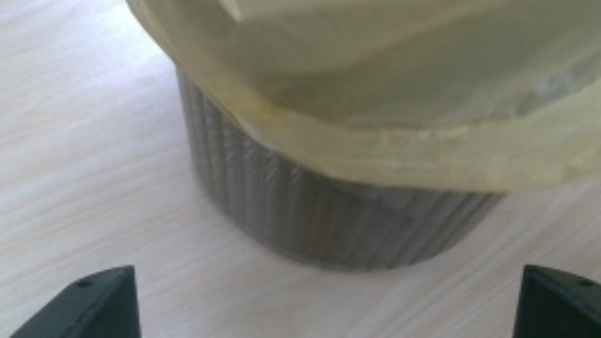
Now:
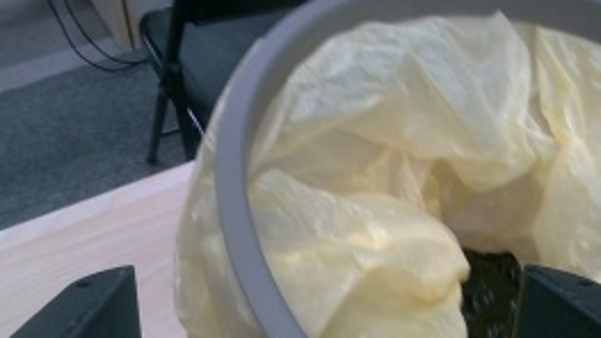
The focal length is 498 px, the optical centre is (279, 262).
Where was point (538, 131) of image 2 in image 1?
out of view
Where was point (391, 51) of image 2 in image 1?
out of view
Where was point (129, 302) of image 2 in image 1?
on the gripper
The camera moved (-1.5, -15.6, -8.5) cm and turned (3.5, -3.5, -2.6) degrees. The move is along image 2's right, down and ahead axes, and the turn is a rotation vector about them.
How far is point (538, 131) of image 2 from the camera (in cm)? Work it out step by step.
In image 1: out of view, so can't triangulate
Depth by eye ~ 20.5 cm
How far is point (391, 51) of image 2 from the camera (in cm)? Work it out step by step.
In image 1: out of view, so can't triangulate
Depth by eye ~ 18.7 cm
